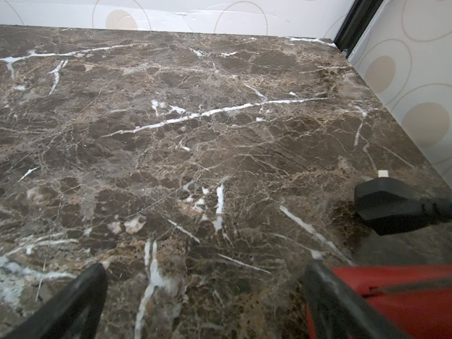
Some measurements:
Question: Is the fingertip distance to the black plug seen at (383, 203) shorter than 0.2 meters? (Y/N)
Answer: Y

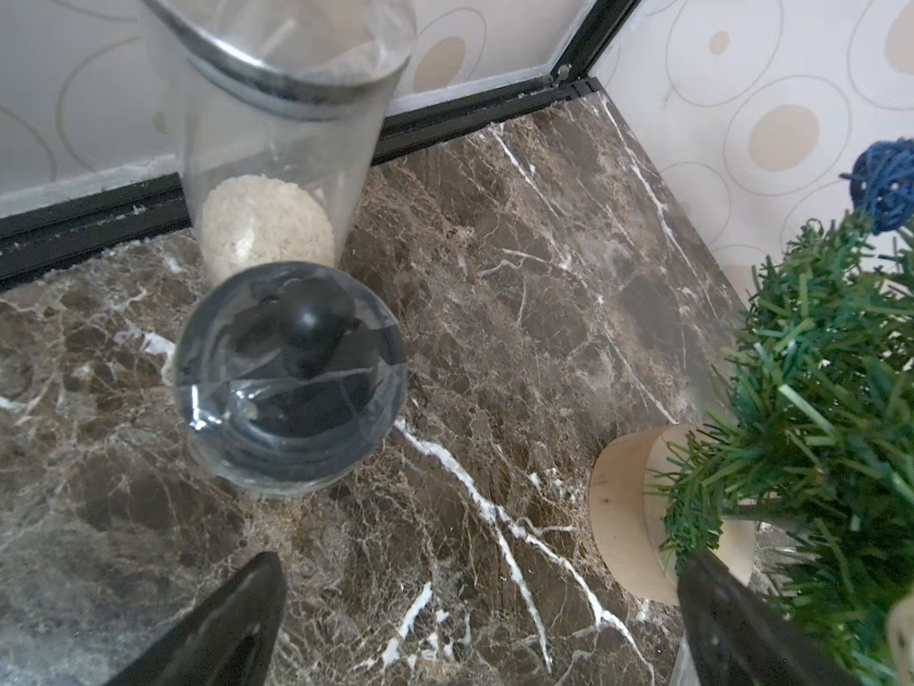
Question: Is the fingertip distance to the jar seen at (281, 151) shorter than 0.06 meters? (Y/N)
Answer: N

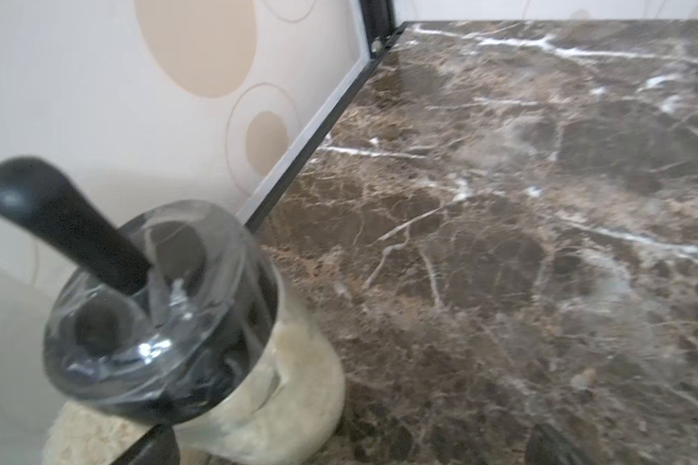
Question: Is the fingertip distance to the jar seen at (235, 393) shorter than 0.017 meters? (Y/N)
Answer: N

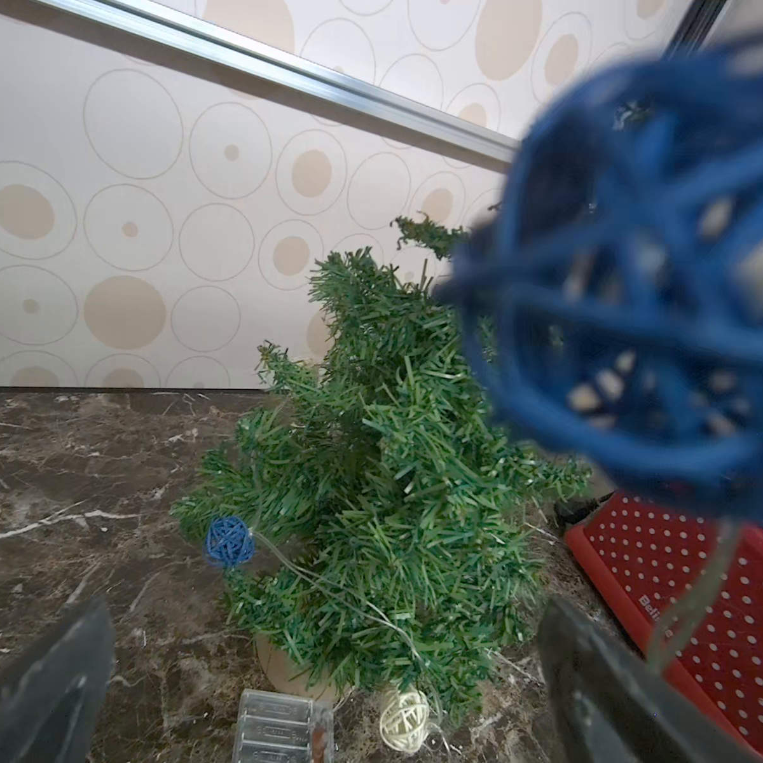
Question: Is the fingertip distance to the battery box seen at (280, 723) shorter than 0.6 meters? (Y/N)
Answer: Y

